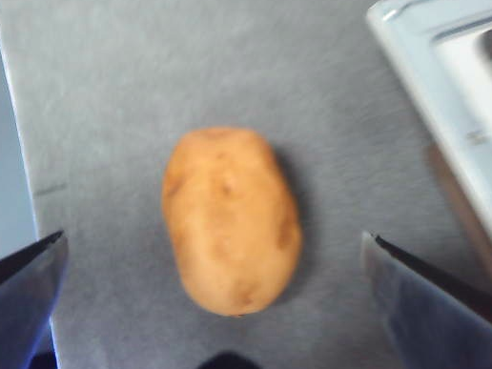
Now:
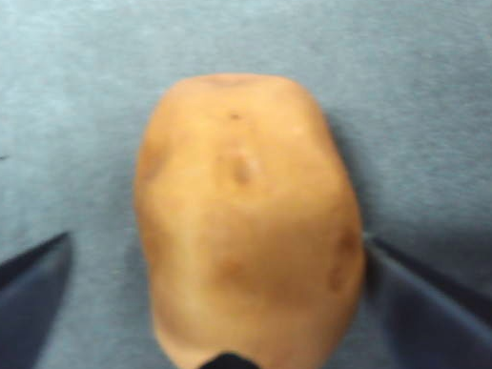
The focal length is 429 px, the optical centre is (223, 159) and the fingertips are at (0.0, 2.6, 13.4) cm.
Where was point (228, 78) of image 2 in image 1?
[215, 132]
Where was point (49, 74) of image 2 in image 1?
[92, 128]
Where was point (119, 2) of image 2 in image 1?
[138, 78]
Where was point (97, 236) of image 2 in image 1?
[131, 235]
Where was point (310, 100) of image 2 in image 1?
[263, 143]
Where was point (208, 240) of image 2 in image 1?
[209, 226]
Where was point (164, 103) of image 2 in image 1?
[179, 149]
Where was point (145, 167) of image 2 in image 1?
[168, 188]
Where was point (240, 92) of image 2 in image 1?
[222, 141]
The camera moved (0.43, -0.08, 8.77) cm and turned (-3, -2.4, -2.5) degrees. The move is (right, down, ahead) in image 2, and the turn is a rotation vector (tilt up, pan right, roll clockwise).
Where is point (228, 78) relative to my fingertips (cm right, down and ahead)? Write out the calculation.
Match in image 1: (215, 132)
Lens distortion: small
Without the rotation = (215, 132) rotated by (3, 2.4, 2.5) degrees = (235, 109)
Shift in y = 109 - 78 = 31 px
Pixels from centre = 109 - 159 = -50 px
Depth = (focal length * move down - pixels from centre * move ahead) / shift = (429 * (-0.08) - (-50) * 8.77) / 31 = (-34.32 - (-438.5)) / 31 = 404.18 / 31 = 13.0 cm
Right of the camera = (x - centre x) * depth / focal length = (228 - 223) * 13.0 / 429 = 0.2 cm
Down from the camera = (y - centre y) * depth / focal length = (78 - 159) * 13.0 / 429 = -2.5 cm
Offset = (right, down, depth) - fingertips = (0.2, -2.5, 13.0) - (0.0, 2.6, 13.4) = (0.2, -5.1, -0.4) cm
If I closed now, would that point be between the fingertips? no
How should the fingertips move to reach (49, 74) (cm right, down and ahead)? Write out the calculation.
Match in image 1: (92, 128)
Lens distortion: small
Without the rotation = (92, 128) rotated by (3, 2.4, 2.5) degrees = (113, 101)
Shift in x = 113 - 49 = 64 px
Pixels from centre = 113 - 223 = -110 px
Depth = (focal length * move right - pixels from centre * move ahead) / shift = (429 * 0.43 - (-110) * 8.77) / 64 = (184.47 - (-964.7)) / 64 = 1149.17 / 64 = 18.0 cm
Right of the camera = (x - centre x) * depth / focal length = (49 - 223) * 18.0 / 429 = -7.3 cm
Down from the camera = (y - centre y) * depth / focal length = (74 - 159) * 18.0 / 429 = -3.6 cm
Offset = (right, down, depth) - fingertips = (-7.3, -3.6, 18.0) - (0.0, 2.6, 13.4) = (-7.3, -6.2, 4.6) cm
If I closed now, would that point be between the fingertips? no
